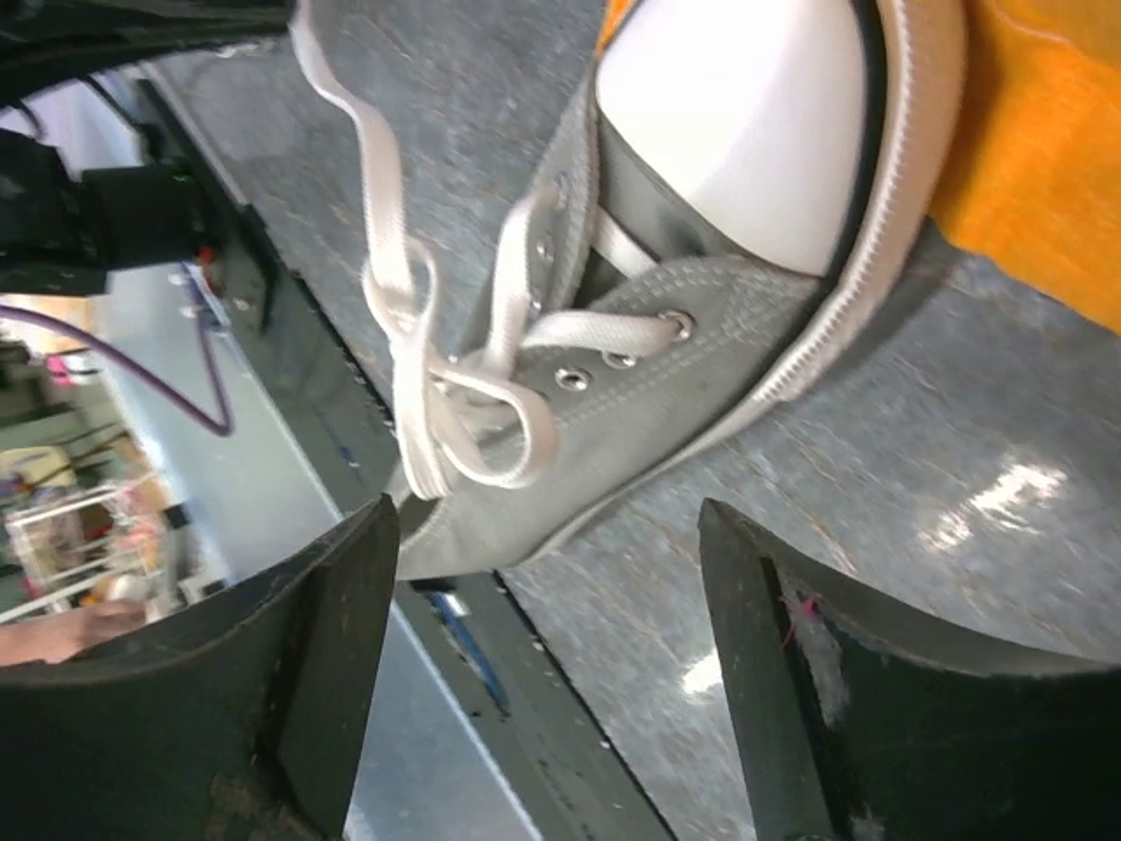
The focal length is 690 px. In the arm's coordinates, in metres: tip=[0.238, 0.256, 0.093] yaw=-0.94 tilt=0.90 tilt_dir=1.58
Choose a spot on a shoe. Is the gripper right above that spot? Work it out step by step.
Shoe: at (710, 232)
Spot straight below the gripper: (701, 440)
Error right in the image ≈ 0.010 m
Error up in the image ≈ 0.057 m
Image right, in the arm's axes = (cos(yaw), sin(yaw)) = (cos(-0.94), sin(-0.94)) = (0.590, -0.808)
Image up, in the arm's axes = (-sin(yaw), cos(yaw)) = (0.808, 0.590)
Move = error right * image right + error up * image up = 0.010 * (0.590, -0.808) + 0.057 * (0.808, 0.590) = (0.052, 0.026) m
Target = tip + move = (0.238, 0.256) + (0.052, 0.026) = (0.290, 0.282) m
Distance to move = sqrt(0.052^2 + 0.026^2) = 0.058 m
Lined up (within 0.02 m)? 0.058 >= 0.02, so no
